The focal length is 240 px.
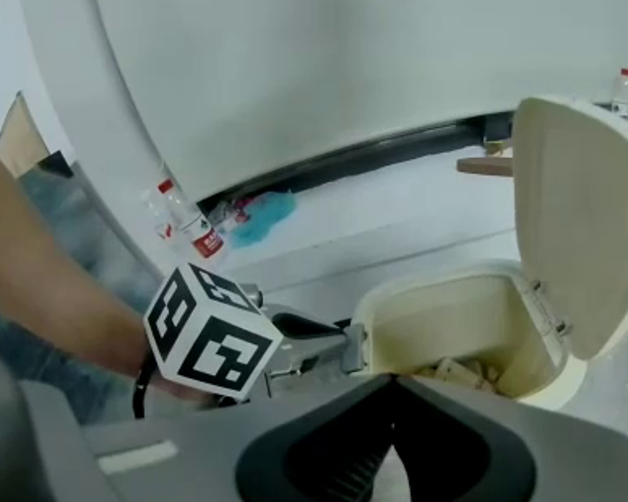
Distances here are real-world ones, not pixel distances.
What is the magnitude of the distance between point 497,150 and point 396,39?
1.218ft

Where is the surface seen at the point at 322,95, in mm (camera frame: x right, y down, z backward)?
(1, -351, -517)

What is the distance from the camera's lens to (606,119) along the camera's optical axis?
64 mm

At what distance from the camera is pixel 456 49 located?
1.285 ft

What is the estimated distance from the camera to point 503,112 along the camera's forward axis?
1.530 ft

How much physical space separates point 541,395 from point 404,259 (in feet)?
1.334

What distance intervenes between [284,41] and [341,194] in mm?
383

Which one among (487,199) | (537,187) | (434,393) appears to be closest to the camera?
(434,393)

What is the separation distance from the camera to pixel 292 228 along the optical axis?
615 mm

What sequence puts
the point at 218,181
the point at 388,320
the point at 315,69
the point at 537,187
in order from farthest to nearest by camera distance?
the point at 218,181
the point at 315,69
the point at 388,320
the point at 537,187

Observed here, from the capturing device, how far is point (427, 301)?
1.135 ft

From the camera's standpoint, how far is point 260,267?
57.8cm

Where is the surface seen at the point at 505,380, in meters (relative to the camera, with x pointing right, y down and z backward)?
(0.396, 0.291, -0.381)

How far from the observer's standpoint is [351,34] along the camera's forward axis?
0.427 m

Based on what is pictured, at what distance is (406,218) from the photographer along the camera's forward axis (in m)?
0.464

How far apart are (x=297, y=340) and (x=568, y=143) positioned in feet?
0.944

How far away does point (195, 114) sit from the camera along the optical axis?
58.0cm

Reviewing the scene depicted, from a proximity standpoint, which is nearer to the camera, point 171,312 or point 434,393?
point 434,393

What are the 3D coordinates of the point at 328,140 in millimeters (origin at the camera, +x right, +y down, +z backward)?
(25, -267, -579)

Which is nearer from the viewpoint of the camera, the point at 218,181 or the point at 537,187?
the point at 537,187

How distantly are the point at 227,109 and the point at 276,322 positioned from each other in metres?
0.534

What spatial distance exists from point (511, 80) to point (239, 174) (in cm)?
73.1

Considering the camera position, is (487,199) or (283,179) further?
(283,179)
